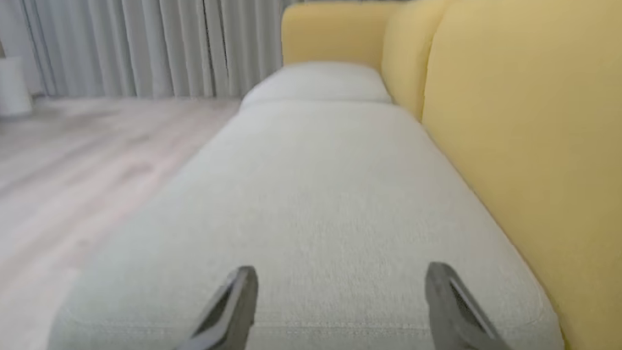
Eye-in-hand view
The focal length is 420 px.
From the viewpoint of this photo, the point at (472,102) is 86 cm away.
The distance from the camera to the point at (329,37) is 262 cm.
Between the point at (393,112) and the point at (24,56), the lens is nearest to the point at (393,112).
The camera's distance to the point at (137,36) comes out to 344 cm.
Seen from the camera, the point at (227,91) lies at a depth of 355 cm.
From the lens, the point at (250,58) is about 346 cm away.
